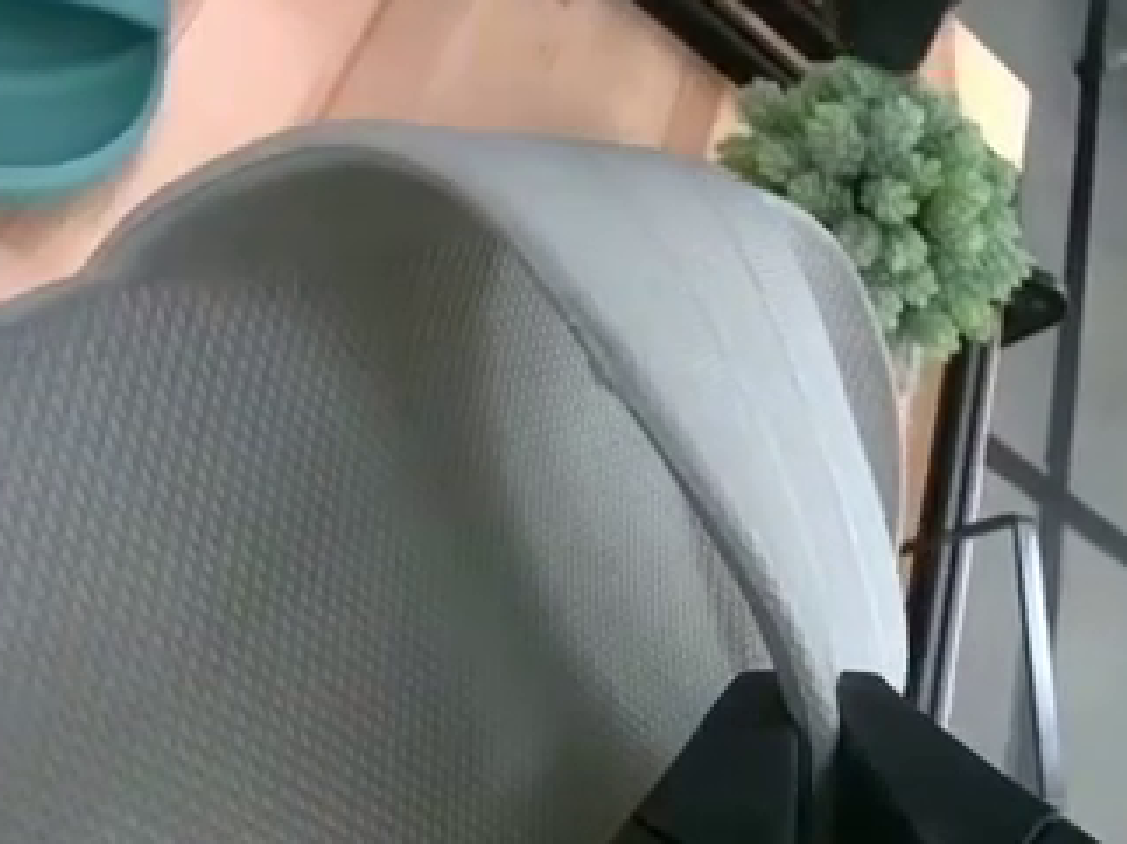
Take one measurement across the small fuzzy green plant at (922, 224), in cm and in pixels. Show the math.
Actual size ≈ 12.9 cm
Opposite edges: (792, 85), (998, 304)
Size in pixels = sqrt((998 - 792)^2 + (304 - 85)^2) = 301 px
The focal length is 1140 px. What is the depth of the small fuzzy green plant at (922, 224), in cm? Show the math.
Distance = focal length * actual size / size in pixels = 1140 * 12.9 / 301 = 48.9 cm
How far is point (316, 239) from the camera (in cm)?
12.6
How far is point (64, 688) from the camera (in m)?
0.12
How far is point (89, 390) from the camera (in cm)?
12.1
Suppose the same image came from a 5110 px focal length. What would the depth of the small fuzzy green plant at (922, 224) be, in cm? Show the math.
Distance = focal length * actual size / size in pixels = 5110 * 12.9 / 301 = 219.0 cm
